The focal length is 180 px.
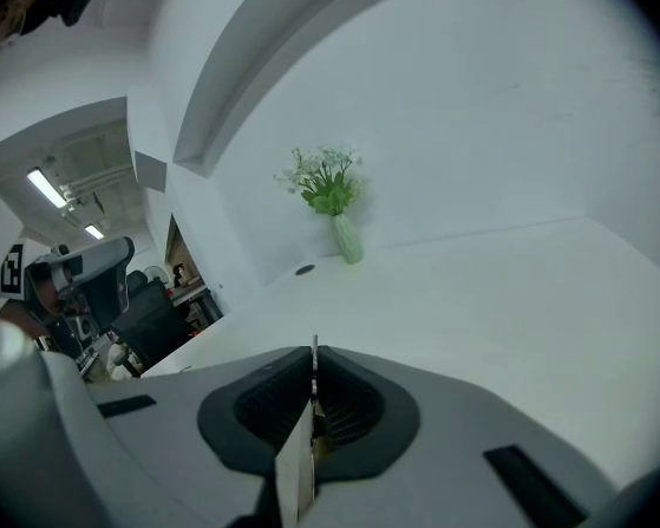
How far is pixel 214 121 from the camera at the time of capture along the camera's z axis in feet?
1.951

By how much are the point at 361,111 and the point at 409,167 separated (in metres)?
0.172

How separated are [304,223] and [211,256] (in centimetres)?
65.8

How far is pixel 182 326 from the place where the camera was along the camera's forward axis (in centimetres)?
112.5

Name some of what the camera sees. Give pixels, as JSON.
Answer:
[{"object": "card", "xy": [296, 458]}]

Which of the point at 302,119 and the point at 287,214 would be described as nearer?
the point at 302,119

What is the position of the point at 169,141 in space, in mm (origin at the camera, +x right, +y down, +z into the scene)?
(-863, -669, 631)

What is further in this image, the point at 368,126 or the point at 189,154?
the point at 189,154

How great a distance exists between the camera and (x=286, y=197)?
0.593 meters

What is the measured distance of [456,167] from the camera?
0.301 m

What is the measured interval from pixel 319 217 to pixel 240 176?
1.486 feet

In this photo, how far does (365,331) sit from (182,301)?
6.009 feet

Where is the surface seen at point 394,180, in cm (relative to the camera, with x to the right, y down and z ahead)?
(15.4, -19.5, 38.5)

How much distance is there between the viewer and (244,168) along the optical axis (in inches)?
25.38

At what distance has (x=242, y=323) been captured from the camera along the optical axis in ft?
1.240

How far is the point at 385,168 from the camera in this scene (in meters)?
0.382

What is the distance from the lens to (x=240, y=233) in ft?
2.976

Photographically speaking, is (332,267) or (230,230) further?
(230,230)
